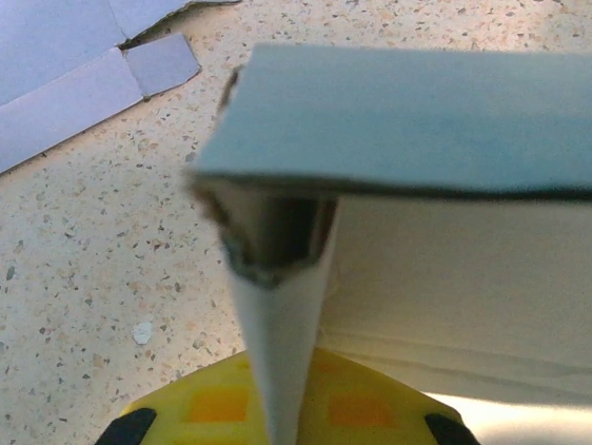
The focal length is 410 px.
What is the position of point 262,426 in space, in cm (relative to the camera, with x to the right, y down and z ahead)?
(-0.5, 3.1, 6.2)

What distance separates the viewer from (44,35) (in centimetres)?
18.5

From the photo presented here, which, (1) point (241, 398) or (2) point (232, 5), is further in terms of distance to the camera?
(2) point (232, 5)

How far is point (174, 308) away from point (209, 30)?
0.430 ft

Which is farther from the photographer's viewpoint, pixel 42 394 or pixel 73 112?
pixel 73 112

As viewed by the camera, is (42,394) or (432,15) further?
(432,15)

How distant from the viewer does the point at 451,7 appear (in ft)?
0.592

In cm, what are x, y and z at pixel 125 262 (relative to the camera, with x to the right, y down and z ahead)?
(-6.5, 1.5, 15.6)

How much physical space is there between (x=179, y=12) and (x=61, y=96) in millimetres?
70

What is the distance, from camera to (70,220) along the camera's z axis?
0.542 ft

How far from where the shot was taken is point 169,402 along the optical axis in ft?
0.215

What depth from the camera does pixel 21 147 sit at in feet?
0.575

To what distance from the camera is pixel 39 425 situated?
0.453 feet

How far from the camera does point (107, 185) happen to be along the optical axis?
0.554 feet

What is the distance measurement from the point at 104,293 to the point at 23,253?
4.2 cm

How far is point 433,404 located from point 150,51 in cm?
18.1

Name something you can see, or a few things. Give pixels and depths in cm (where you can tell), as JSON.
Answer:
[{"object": "flat box blank", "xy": [31, 60], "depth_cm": 18.2}, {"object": "blue-grey top panel", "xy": [421, 124]}]

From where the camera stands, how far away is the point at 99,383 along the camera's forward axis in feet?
0.462
